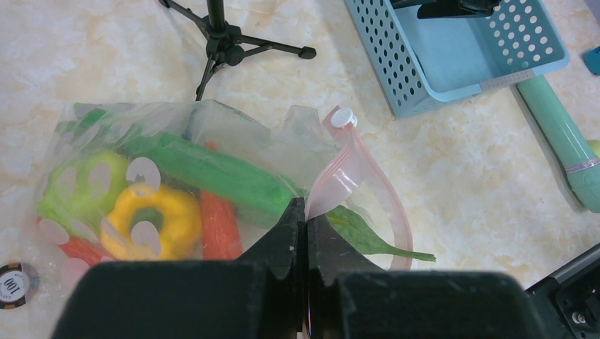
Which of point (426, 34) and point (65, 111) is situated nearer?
point (65, 111)

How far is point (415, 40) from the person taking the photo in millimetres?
426

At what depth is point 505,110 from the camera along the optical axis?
0.433m

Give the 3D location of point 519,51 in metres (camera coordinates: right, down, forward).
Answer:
(0.291, -0.161, 0.410)

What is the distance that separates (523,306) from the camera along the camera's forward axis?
0.107ft

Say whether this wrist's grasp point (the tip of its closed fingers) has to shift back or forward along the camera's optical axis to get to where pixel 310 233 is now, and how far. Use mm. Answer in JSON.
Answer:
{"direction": "back", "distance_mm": 47}

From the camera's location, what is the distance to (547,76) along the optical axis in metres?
0.464

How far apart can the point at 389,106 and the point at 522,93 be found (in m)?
0.210

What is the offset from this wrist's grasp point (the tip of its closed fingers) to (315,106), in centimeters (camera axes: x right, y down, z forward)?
(1.3, -9.6, 22.6)

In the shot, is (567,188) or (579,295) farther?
(567,188)

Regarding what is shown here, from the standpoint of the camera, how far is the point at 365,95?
1.290ft

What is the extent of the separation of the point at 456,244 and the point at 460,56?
0.265 metres

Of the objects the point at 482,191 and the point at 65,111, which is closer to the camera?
the point at 65,111

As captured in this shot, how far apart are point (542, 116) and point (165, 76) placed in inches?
19.61

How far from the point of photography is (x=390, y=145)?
15.15 inches

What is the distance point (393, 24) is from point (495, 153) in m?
0.227

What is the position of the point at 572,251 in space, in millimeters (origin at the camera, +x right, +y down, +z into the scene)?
(356, 110, 403)

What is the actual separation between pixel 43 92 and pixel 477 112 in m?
0.526

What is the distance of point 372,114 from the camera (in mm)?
389

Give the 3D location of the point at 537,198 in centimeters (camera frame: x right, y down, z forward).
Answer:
(31.6, 3.9, 41.1)

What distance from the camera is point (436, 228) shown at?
1.223 feet

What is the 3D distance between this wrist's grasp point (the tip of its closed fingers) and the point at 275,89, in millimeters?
253

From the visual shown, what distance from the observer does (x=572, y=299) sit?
1.231 feet

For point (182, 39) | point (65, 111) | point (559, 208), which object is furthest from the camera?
point (559, 208)

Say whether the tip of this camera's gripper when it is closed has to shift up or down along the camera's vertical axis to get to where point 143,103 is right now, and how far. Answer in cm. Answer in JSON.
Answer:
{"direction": "up", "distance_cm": 9.2}

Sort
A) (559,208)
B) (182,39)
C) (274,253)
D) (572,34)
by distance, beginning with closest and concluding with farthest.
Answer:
1. (274,253)
2. (182,39)
3. (559,208)
4. (572,34)

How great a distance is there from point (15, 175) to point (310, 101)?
0.314 m
